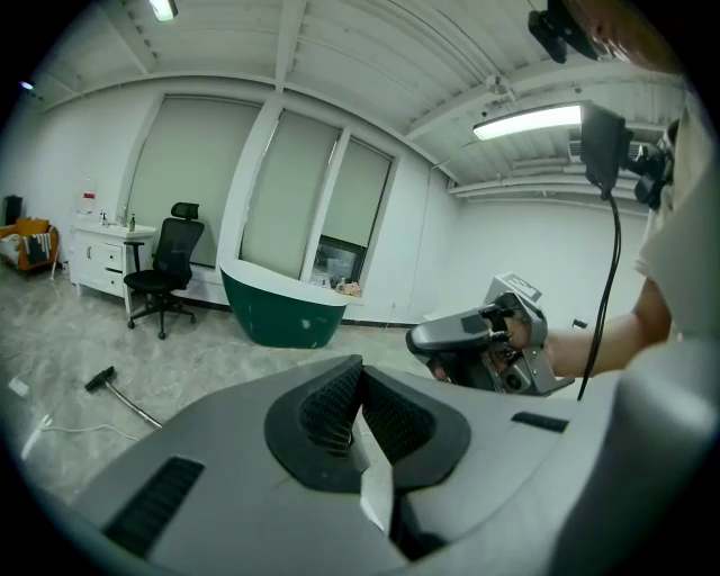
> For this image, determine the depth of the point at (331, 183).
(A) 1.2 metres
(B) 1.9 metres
B
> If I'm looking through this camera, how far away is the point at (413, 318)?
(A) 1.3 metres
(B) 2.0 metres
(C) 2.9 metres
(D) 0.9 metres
C
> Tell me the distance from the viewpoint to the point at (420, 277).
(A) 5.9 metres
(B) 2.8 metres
B
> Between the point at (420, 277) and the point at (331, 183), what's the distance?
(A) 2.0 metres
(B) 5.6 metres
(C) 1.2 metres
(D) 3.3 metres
A
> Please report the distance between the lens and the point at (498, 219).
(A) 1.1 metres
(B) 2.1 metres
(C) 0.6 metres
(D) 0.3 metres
B
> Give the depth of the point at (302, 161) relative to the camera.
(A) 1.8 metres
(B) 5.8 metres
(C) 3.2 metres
A
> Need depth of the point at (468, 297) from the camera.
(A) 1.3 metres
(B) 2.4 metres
B
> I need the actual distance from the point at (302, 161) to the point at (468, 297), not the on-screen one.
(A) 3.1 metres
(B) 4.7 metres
A
